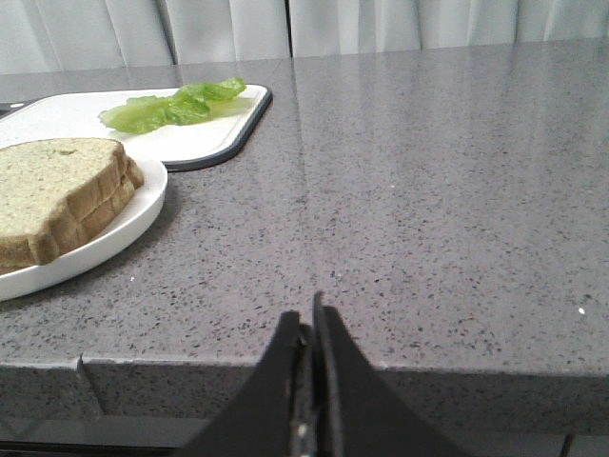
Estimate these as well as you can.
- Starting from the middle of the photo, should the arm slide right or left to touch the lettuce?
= left
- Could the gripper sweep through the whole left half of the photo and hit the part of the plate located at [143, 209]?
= yes
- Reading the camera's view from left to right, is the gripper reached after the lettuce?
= yes
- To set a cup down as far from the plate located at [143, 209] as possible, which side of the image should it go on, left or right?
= right
